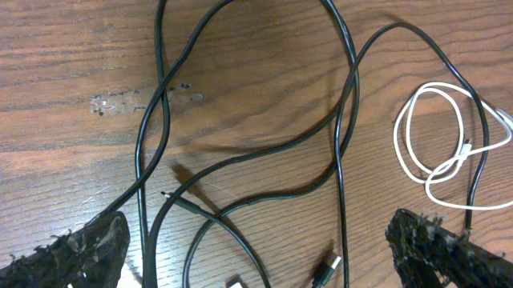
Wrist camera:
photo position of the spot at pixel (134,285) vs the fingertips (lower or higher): lower
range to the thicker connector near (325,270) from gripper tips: 17.4 cm
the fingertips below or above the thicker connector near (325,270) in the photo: above
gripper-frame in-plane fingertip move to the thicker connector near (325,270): 6.4 cm to the right, 13.2 cm down
